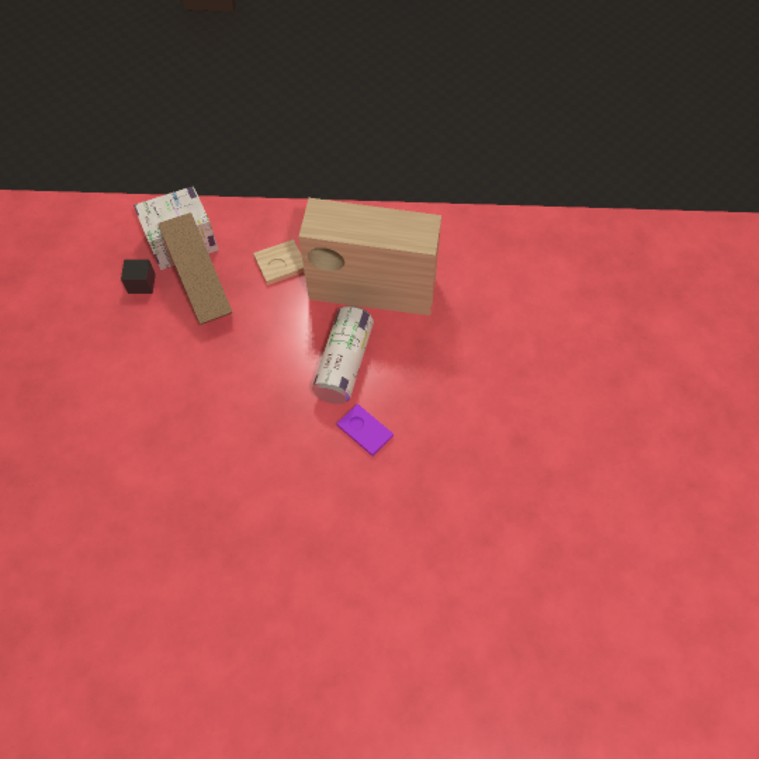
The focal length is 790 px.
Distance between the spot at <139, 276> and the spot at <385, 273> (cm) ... 35.5
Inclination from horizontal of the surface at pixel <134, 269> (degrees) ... 0
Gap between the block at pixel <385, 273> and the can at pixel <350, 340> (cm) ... 3.0
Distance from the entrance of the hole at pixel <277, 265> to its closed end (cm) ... 0.3
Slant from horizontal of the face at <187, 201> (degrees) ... 0
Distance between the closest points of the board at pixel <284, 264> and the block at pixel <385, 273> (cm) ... 1.1
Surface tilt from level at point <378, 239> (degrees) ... 1
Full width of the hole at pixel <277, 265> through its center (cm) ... 2.8
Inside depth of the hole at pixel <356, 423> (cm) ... 0.4
